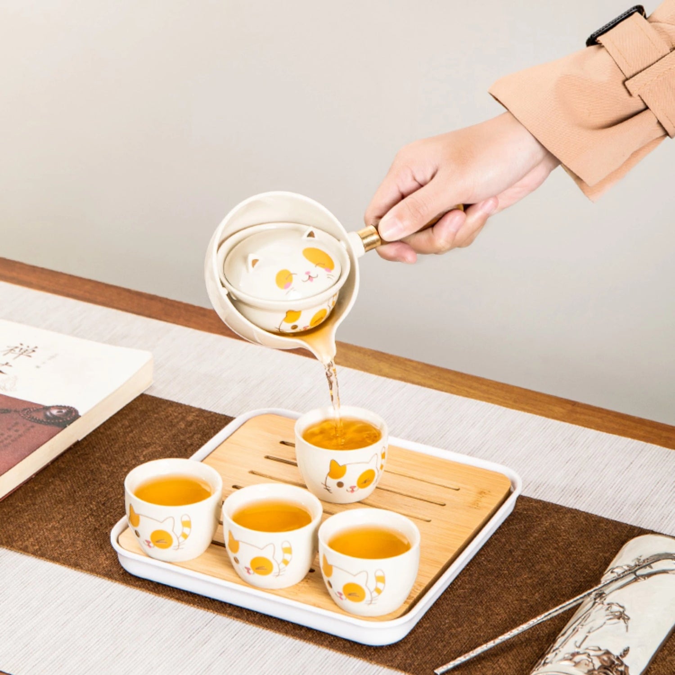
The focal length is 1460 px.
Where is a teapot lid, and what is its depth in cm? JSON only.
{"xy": [283, 262], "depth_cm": 87.2}
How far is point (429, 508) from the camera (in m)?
0.944
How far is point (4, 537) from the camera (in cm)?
91.2
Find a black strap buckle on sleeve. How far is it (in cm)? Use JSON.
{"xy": [614, 23], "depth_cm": 105.1}
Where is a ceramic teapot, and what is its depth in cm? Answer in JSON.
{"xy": [283, 271], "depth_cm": 86.9}
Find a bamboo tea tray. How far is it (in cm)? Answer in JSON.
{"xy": [404, 490], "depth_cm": 96.4}
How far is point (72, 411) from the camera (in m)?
1.016
